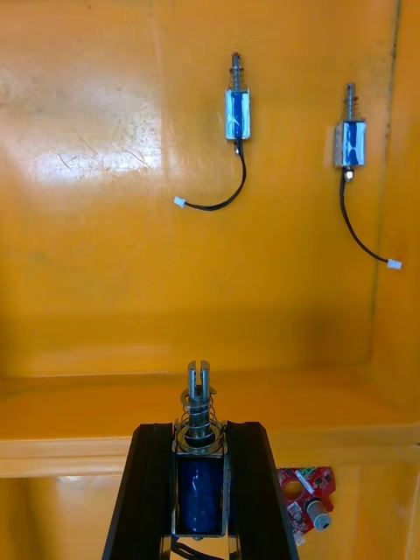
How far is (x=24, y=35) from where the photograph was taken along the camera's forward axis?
21.6 cm

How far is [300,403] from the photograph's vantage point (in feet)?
0.780

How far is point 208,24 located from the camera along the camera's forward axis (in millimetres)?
214

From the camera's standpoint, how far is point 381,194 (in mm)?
240

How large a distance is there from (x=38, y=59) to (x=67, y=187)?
8.1 centimetres

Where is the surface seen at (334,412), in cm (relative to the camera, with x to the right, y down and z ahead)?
(8.8, 9.4, 22.7)

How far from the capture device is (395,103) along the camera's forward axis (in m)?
0.223

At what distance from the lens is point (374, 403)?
0.233 meters

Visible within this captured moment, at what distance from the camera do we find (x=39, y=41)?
21.7 cm

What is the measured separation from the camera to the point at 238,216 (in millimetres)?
245

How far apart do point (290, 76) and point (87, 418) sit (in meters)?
0.265

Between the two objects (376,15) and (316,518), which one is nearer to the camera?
(376,15)

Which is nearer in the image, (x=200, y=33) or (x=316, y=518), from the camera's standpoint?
(x=200, y=33)

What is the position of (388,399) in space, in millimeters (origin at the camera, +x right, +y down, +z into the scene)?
(129, 89, 236)

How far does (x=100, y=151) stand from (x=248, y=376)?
0.652ft

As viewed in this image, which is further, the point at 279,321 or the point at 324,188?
the point at 279,321

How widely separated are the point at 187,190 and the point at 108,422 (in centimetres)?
16.7

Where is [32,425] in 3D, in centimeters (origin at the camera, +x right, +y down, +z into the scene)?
(-11.4, 10.4, 22.9)

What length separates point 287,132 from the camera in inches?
9.07

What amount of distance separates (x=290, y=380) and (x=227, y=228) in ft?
0.413

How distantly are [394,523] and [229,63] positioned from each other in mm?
350
